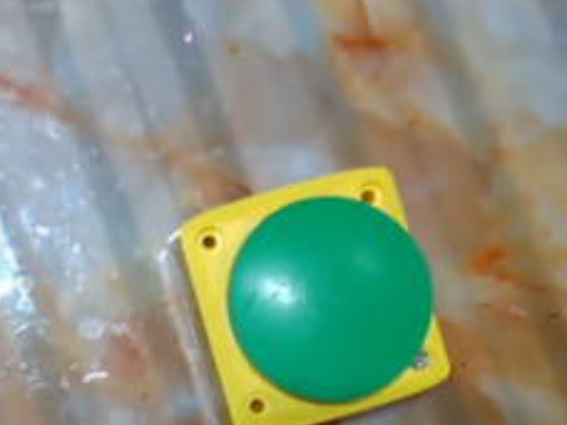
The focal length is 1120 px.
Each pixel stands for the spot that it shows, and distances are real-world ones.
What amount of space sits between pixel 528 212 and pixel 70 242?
0.558 feet

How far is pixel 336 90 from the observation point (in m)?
0.431

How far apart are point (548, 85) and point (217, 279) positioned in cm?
16.5

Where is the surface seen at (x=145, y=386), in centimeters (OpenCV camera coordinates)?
(-5.0, 6.4, 40.8)

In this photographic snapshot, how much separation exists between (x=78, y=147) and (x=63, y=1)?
0.182 feet

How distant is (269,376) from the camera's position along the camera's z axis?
333mm

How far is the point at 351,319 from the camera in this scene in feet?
1.094

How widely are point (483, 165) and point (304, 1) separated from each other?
9.0cm

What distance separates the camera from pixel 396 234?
1.113ft

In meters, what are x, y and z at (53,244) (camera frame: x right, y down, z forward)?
(-0.084, 0.012, 0.408)

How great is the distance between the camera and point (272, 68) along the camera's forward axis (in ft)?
1.406

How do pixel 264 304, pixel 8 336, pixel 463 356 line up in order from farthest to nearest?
pixel 463 356 → pixel 8 336 → pixel 264 304

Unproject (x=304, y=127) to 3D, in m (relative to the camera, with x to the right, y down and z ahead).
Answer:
(0.008, -0.031, 0.428)

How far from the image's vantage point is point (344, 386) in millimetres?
333

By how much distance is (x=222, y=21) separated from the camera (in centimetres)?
42.7

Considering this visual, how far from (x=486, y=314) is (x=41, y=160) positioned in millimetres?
174

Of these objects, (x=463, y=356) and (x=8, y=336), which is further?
(x=463, y=356)

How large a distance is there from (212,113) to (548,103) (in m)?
0.125

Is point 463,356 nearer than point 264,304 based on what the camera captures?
No

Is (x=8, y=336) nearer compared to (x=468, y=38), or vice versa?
(x=8, y=336)

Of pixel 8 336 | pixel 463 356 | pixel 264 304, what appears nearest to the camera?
pixel 264 304

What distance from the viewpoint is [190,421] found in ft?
1.344

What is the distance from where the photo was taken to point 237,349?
0.347m
